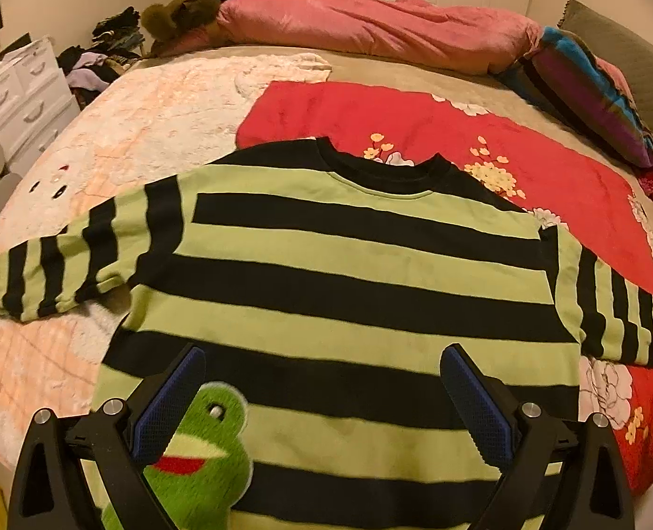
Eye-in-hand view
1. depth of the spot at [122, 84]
56.4 cm, roughly.
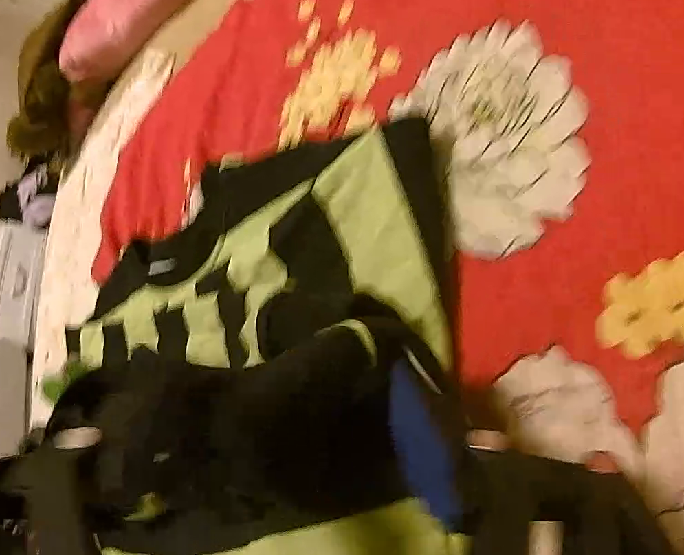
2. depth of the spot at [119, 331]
32.6 cm, roughly.
